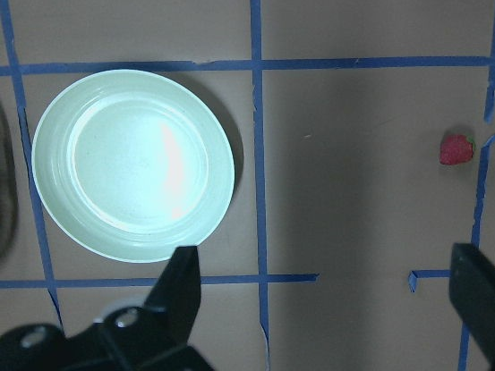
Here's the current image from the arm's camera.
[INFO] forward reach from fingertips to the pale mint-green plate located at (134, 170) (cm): 27.4
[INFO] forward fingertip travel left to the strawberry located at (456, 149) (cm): 26.5
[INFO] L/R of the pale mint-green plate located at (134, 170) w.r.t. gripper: left
